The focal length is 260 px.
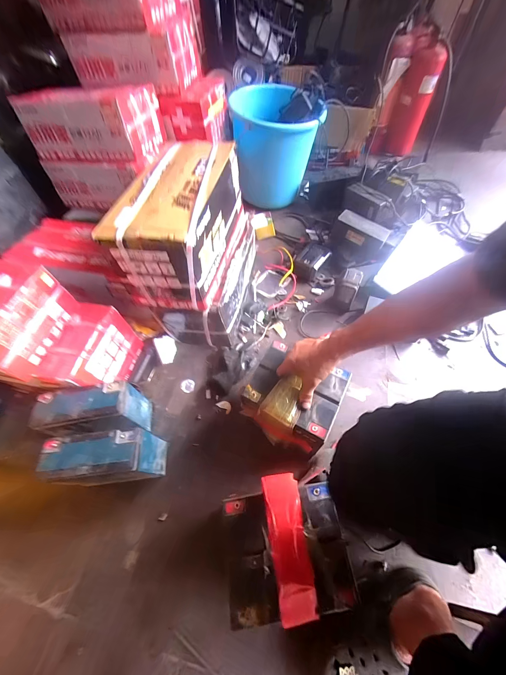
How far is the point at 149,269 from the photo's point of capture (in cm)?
53.4

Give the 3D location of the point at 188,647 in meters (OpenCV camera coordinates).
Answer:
(-0.110, 0.534, 0.454)

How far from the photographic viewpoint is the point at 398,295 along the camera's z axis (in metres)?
0.390

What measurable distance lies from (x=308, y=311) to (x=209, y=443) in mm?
475

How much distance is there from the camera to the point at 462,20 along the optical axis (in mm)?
1138

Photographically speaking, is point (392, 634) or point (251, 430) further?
point (251, 430)

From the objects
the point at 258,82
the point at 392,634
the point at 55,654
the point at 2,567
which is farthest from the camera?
the point at 258,82

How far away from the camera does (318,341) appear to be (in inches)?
19.18

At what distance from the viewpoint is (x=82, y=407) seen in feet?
1.734

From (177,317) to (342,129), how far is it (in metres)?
0.996

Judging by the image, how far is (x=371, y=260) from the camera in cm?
86.8

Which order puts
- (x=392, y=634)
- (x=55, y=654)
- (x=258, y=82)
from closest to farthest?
(x=392, y=634) → (x=55, y=654) → (x=258, y=82)

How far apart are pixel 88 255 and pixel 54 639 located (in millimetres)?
798

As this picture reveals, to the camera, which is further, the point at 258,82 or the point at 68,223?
the point at 258,82

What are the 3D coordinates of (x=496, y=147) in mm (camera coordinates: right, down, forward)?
(1092, -854, 1182)

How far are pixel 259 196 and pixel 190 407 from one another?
0.989 m

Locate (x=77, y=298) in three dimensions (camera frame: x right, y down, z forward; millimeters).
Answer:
(-498, -111, 748)

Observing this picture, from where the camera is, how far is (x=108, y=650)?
462 mm

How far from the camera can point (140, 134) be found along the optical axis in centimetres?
69.3

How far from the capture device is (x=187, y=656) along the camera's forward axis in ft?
1.474

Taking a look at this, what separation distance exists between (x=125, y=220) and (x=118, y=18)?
22.31 inches

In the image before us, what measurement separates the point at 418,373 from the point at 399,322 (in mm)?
416

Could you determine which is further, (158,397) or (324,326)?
(324,326)
